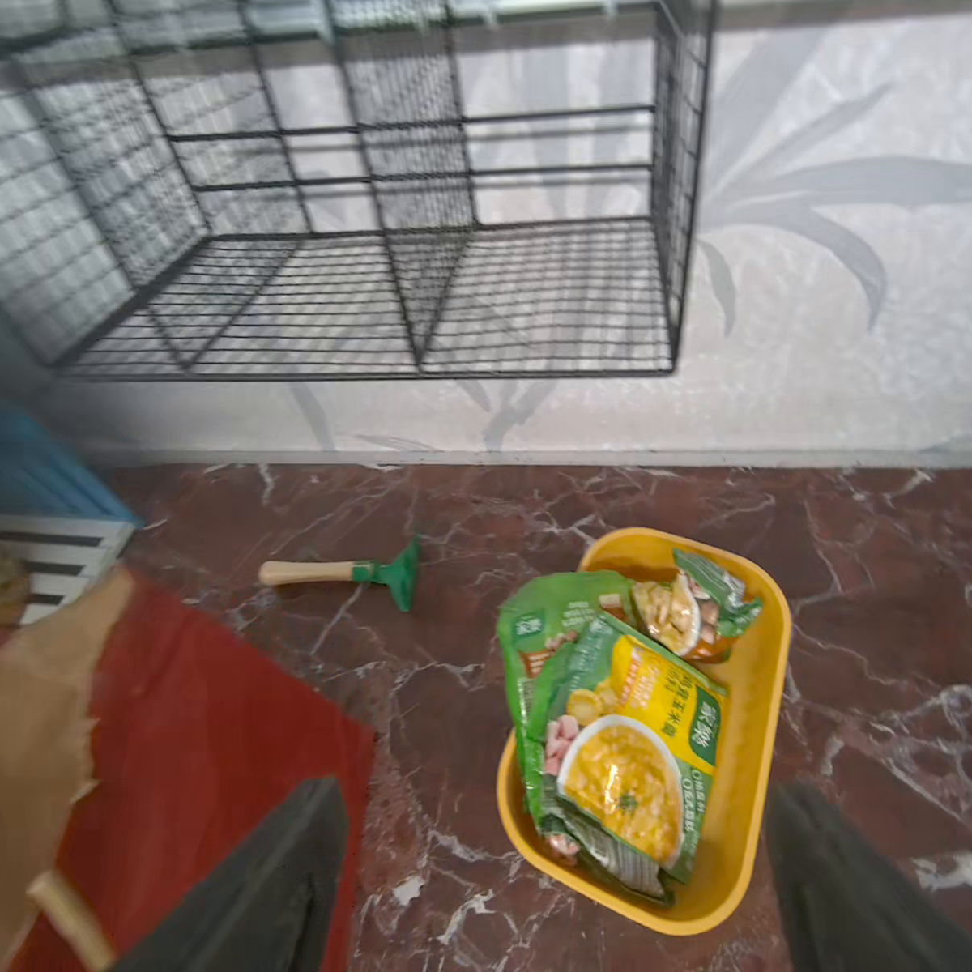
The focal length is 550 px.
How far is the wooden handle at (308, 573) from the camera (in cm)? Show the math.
Physical span: about 8.9 cm
Endpoints: (258, 573), (352, 574)
Span in pixels = sqrt((352 - 258)^2 + (574 - 573)^2) = 94 px
Depth = focal length * physical span / span in pixels = 550 * 8.9 / 94 = 52.1 cm
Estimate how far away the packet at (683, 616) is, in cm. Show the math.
Physical span: about 7.3 cm
Endpoints: (663, 644), (721, 567)
Span in pixels = sqrt((721 - 663)^2 + (644 - 567)^2) = 96 px
Depth = focal length * physical span / span in pixels = 550 * 7.3 / 96 = 41.8 cm
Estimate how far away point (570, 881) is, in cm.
32.5
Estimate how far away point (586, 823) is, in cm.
35.5
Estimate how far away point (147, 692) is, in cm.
24.1
